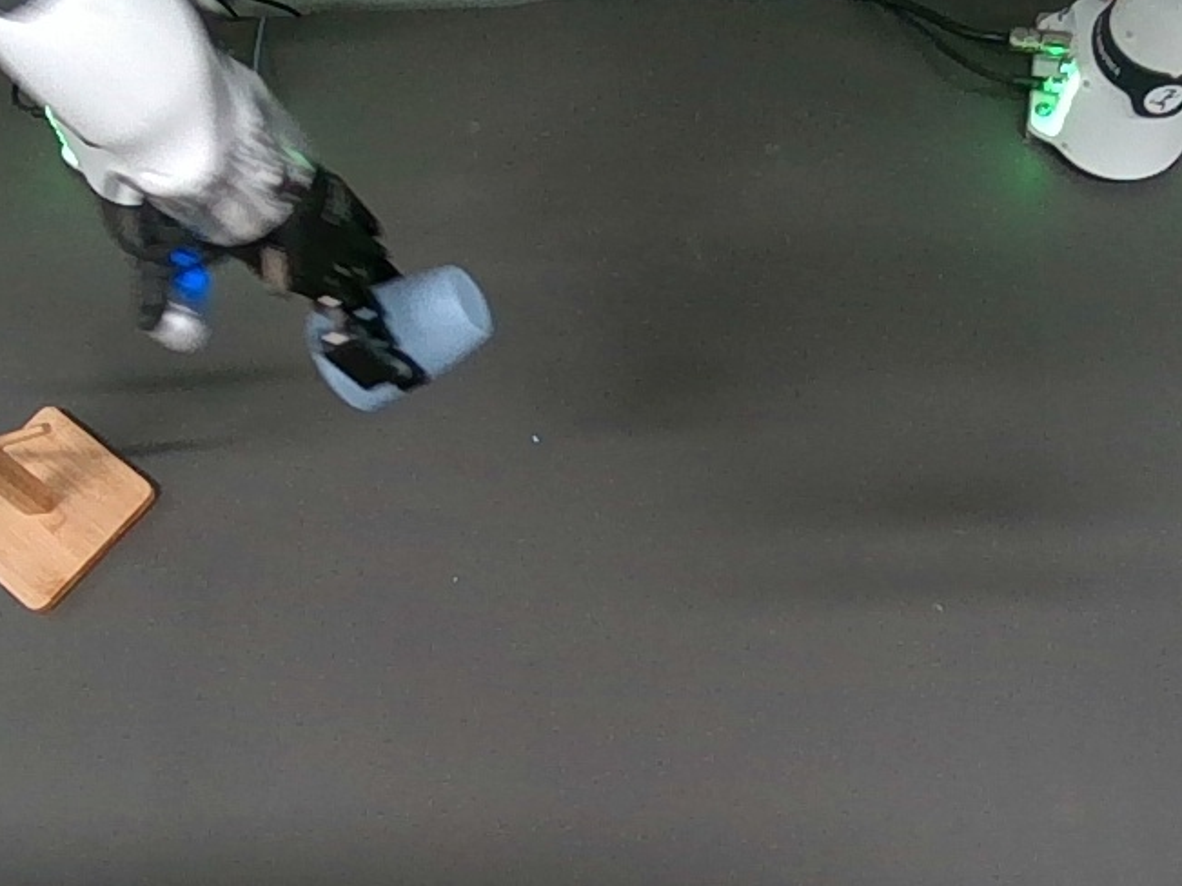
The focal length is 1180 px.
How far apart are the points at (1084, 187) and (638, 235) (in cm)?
46.6
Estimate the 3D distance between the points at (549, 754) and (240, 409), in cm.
46.5
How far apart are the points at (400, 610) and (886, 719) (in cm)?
45.1
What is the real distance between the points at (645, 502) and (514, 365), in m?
0.197
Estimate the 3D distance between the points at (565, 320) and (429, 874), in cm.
55.1
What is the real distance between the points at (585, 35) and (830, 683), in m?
0.767
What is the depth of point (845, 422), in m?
1.145
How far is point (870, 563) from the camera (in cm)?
109.3
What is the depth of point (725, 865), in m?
1.008
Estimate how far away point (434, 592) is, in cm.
110.5
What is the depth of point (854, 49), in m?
1.304
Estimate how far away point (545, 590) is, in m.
1.101
